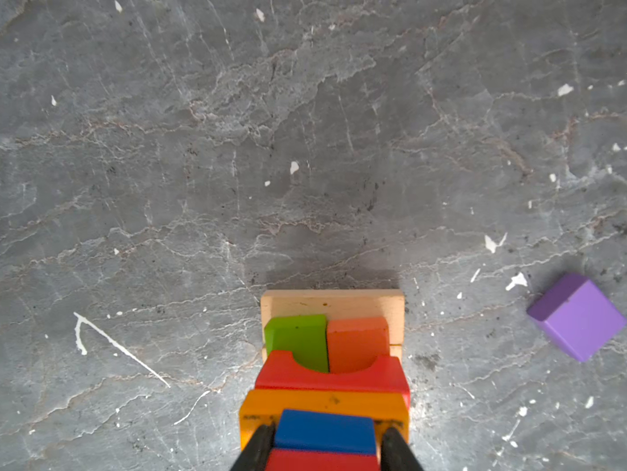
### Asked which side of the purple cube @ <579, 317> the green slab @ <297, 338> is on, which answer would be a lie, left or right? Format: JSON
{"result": "right"}

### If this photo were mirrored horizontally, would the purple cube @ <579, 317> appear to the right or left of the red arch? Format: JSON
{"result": "left"}

